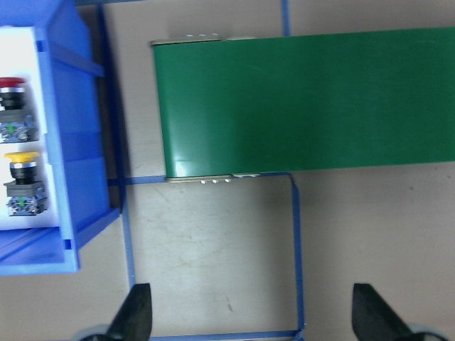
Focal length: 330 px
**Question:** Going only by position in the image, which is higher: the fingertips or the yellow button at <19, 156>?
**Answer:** the yellow button at <19, 156>

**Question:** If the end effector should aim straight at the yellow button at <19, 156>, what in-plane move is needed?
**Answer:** 26.7 cm left; 4.9 cm up

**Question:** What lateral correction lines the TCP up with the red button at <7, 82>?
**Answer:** 27.2 cm left

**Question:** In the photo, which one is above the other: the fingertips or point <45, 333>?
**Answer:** the fingertips

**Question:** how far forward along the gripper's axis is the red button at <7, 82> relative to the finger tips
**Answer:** 23.5 cm

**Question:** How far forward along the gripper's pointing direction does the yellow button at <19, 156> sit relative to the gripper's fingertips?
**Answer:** 24.1 cm

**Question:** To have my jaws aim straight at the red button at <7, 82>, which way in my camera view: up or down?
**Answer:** up

